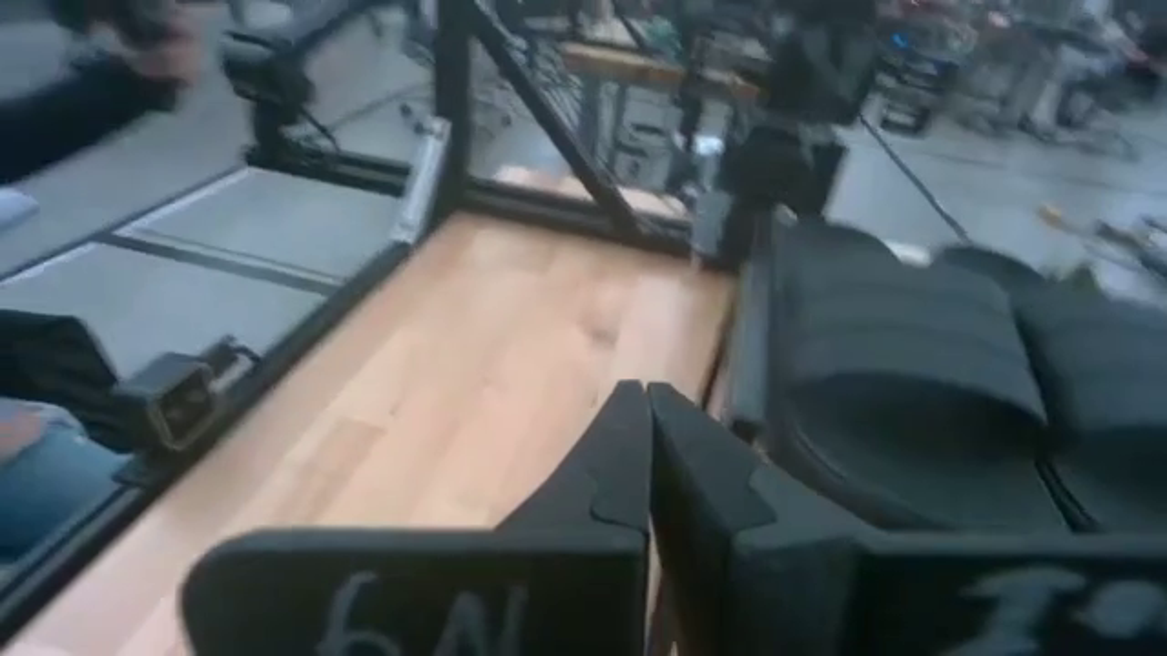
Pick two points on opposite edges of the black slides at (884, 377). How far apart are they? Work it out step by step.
Physical span ≈ 9.1 cm
Edges: (770, 371), (1035, 385)
Span in the image = sqrt((1035 - 770)^2 + (385 - 371)^2) = 265 px
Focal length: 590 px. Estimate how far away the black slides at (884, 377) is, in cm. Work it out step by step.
Depth = focal length * physical span / span in the image = 590 * 9.1 / 265 = 20.3 cm
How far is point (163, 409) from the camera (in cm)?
34.1
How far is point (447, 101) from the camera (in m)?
0.652
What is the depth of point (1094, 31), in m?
3.879
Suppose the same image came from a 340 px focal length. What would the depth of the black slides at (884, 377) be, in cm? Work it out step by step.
Depth = focal length * physical span / span in the image = 340 * 9.1 / 265 = 11.7 cm
